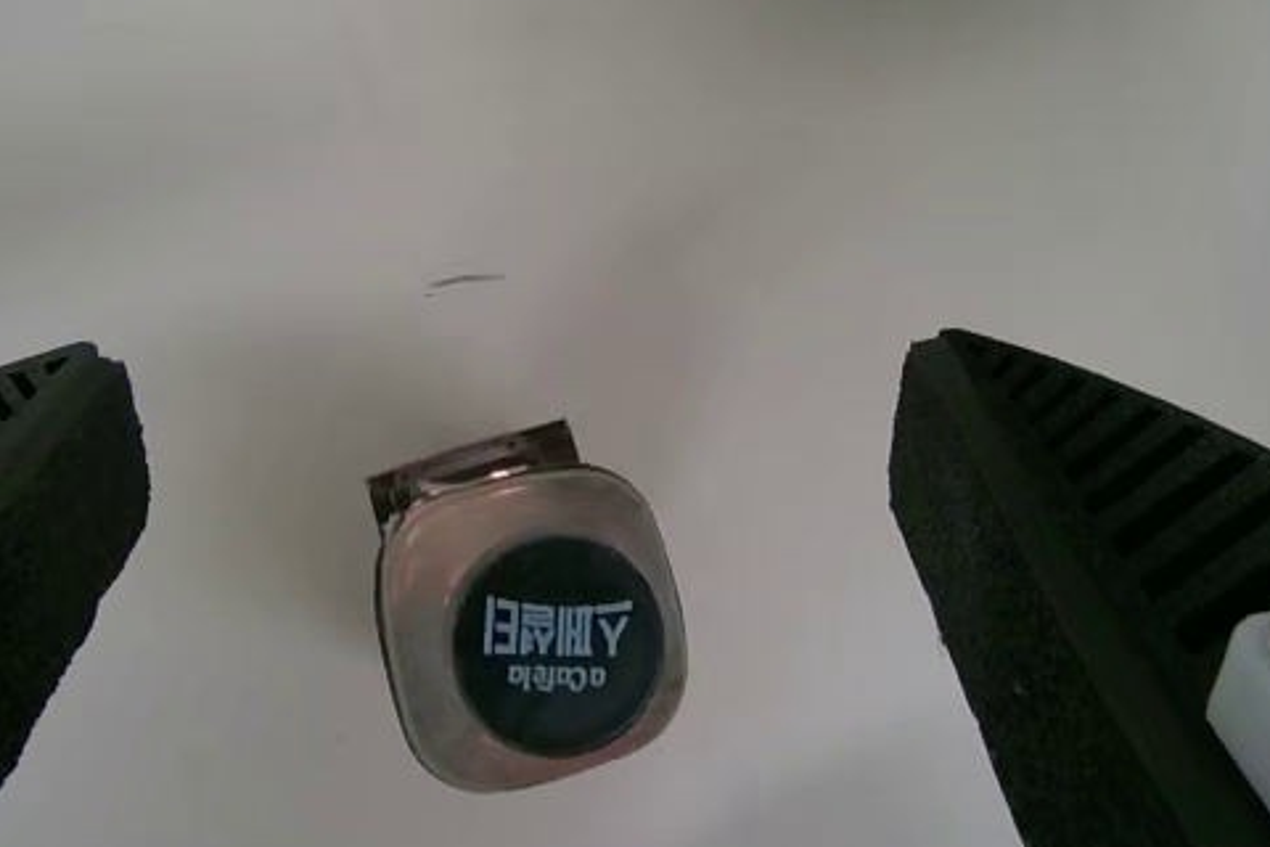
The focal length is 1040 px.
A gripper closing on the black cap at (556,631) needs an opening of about 3.6 cm.
